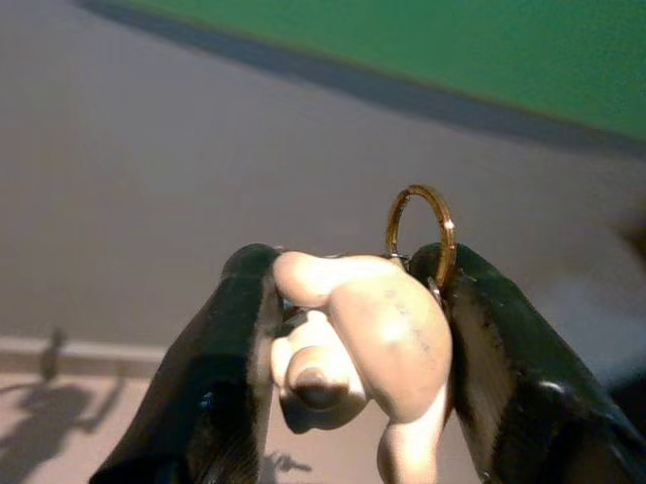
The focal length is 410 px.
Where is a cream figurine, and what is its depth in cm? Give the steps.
Pixel: (373, 338)
Edges: (271, 366), (449, 370)
Span in pixels = √((449 - 271)² + (370 - 366)²) = 178 px
Real span ≈ 3.1 cm
Depth = focal length × real span / span in pixels = 410 × 3.1 / 178 = 7.1 cm
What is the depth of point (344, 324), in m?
0.073
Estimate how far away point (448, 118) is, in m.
0.339
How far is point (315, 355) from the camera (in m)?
0.072
